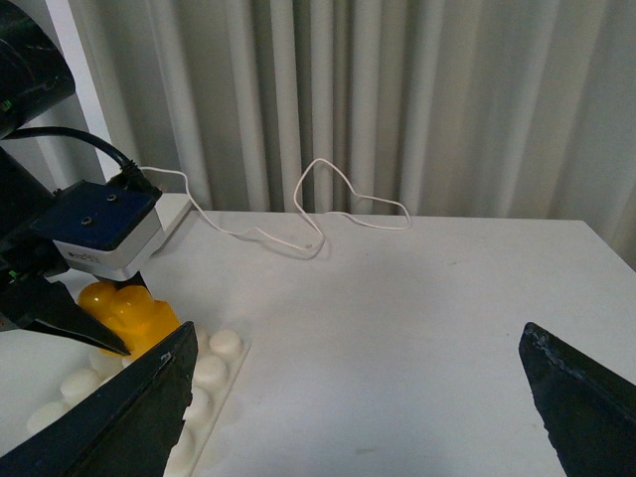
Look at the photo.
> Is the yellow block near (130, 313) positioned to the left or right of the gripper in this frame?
Left, as far as I can tell.
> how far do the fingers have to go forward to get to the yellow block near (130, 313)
The yellow block near (130, 313): 13.0 cm.
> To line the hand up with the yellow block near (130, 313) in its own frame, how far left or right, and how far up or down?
Go 13.5 cm to the left and 10.5 cm down.
